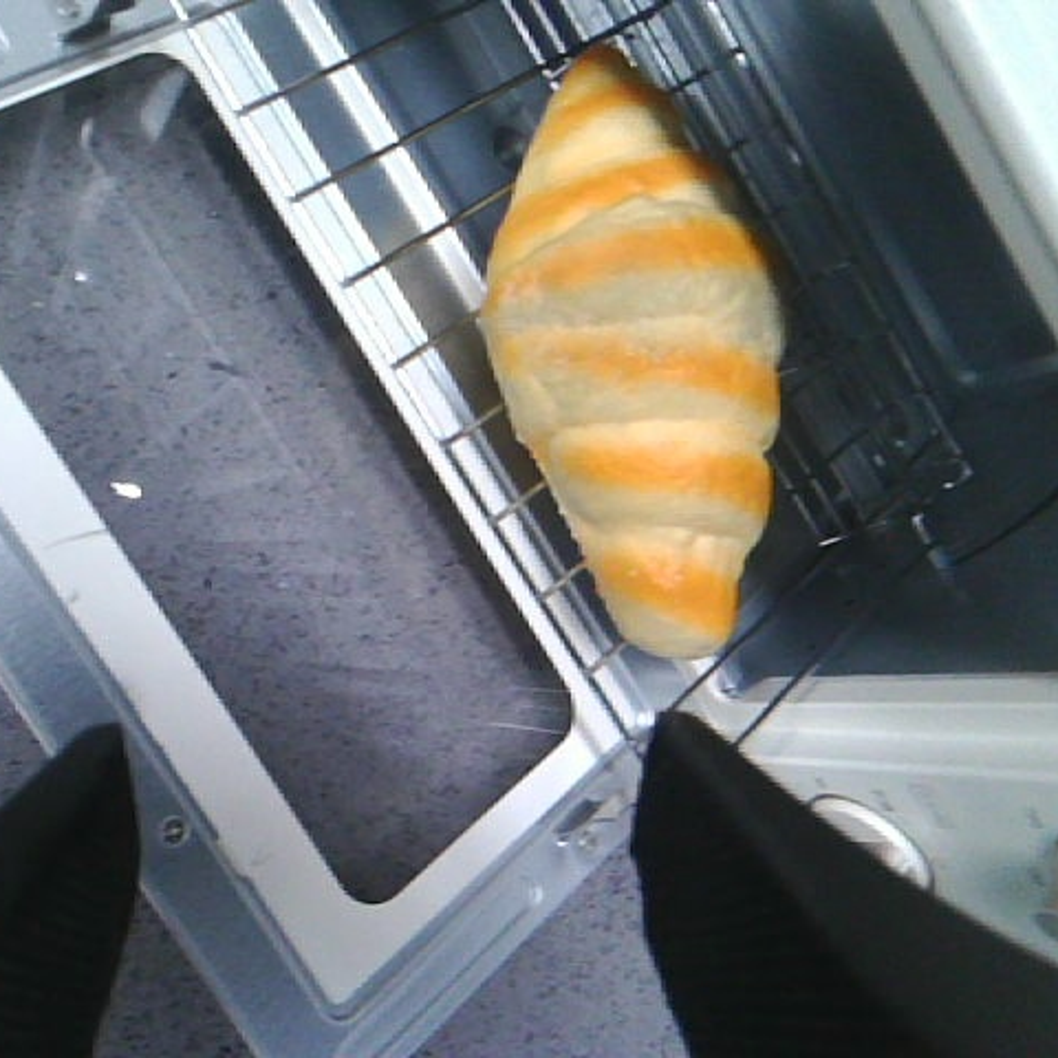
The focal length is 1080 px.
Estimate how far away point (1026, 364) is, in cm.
38.7
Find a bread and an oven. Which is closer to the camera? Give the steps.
Bread: at (629, 318), depth ≈ 23.6 cm
Oven: at (175, 424), depth ≈ 30.7 cm
Comparison: 23.6 < 30.7
Closer: bread
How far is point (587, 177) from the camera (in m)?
0.246
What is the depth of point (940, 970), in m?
0.069
